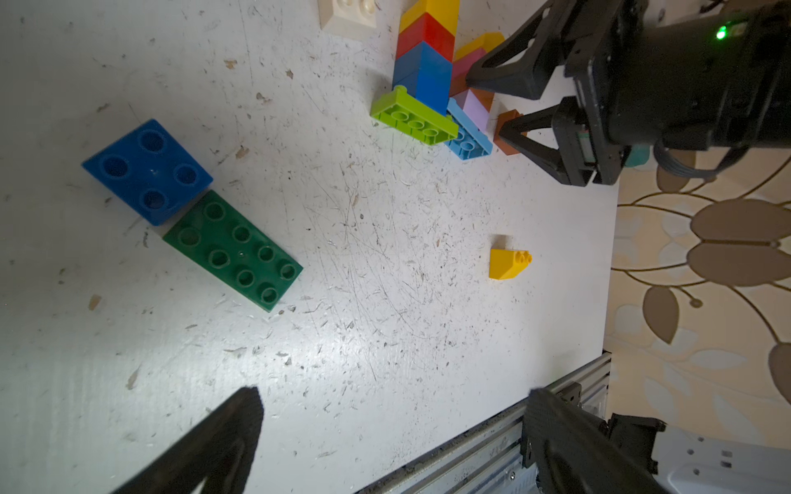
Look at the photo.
If the long green lego brick located at (x=212, y=235) slid a bit leftward in the camera's view, would the room between it and the gripper become smaller or larger?
Answer: larger
Would the blue square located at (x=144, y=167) be cut away before the middle if you cropped the photo bit by bit from its left side?
Answer: yes
